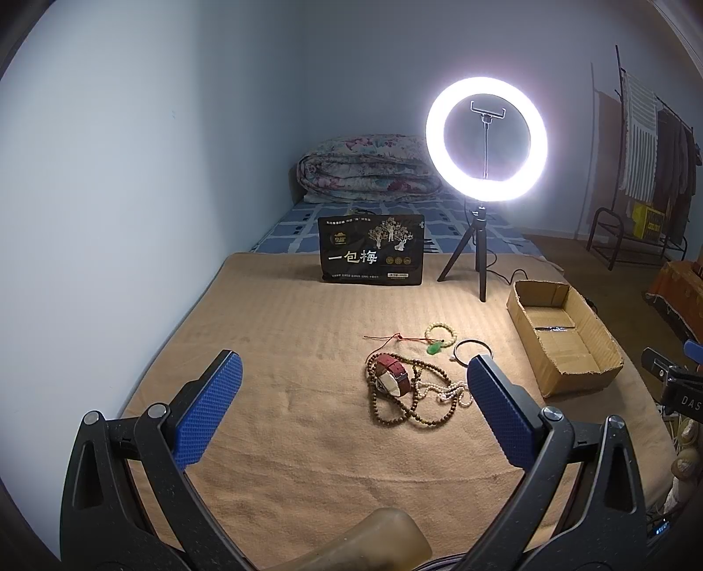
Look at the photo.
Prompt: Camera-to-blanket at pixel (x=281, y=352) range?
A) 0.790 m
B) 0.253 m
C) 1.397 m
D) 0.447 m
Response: D) 0.447 m

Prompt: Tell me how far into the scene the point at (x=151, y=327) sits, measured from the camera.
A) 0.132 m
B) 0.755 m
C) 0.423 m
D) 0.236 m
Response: C) 0.423 m

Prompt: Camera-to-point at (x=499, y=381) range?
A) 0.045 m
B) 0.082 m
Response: B) 0.082 m

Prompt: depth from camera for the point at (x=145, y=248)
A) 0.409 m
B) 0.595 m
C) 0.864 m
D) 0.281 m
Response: A) 0.409 m

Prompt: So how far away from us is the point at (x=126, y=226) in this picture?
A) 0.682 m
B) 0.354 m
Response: B) 0.354 m

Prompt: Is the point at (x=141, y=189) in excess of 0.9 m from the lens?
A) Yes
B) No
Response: B) No

